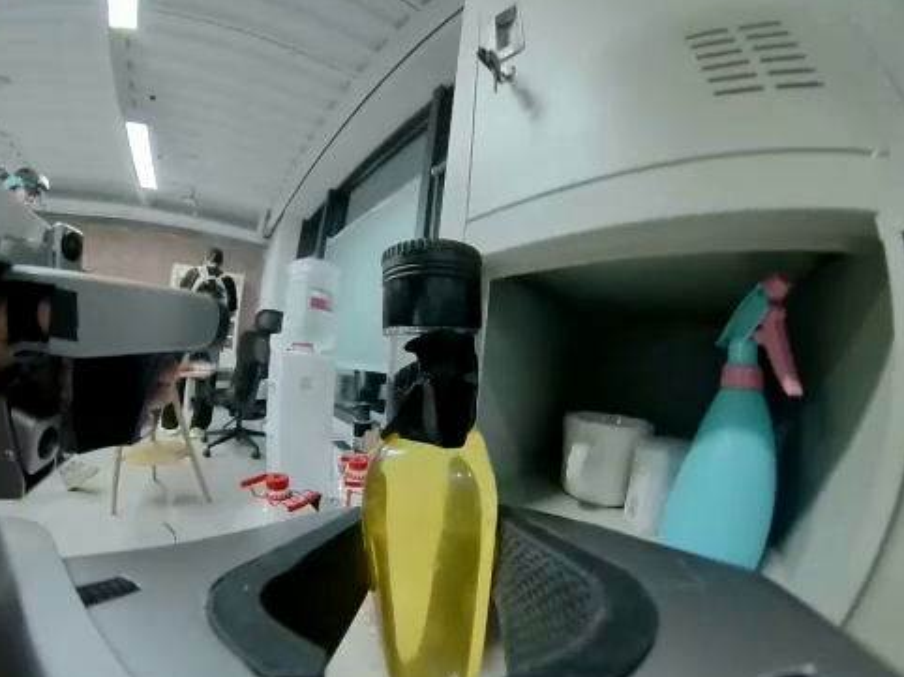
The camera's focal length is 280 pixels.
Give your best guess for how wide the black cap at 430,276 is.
32 mm
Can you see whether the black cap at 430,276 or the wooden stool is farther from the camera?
the wooden stool
